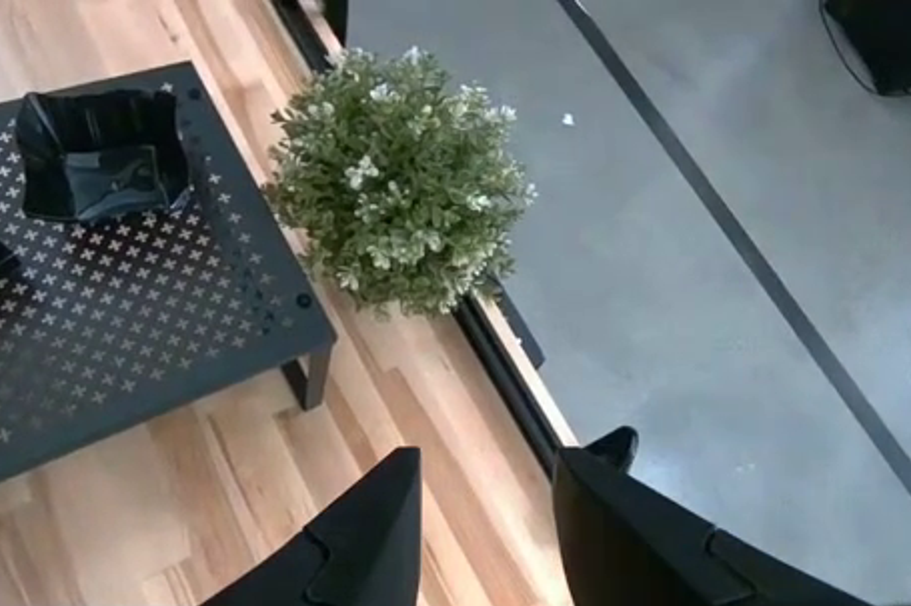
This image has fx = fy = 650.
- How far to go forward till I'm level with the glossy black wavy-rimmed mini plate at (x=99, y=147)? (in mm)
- About 325 mm.
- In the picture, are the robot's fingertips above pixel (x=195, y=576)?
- Yes.
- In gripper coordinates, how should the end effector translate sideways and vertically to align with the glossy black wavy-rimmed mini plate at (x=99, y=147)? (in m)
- 0.219 m left, 0.040 m up.
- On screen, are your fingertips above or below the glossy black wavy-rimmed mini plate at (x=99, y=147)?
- Below.
